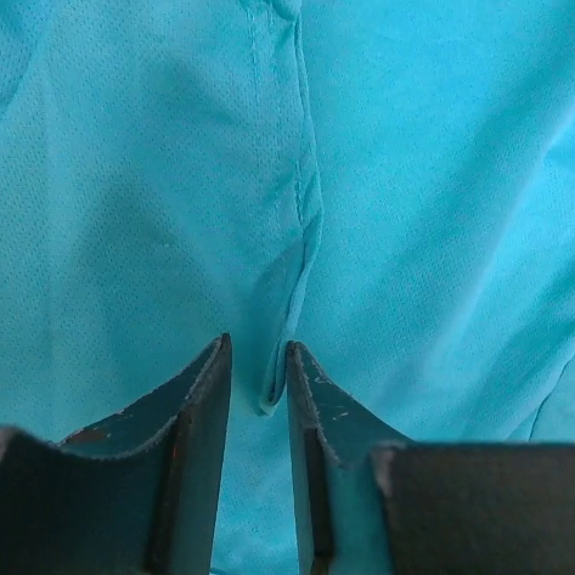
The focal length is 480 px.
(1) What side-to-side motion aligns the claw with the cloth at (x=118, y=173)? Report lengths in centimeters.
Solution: 4.3 centimetres left.
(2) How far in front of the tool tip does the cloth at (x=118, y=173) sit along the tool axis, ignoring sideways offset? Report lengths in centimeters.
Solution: ~3.9 centimetres.
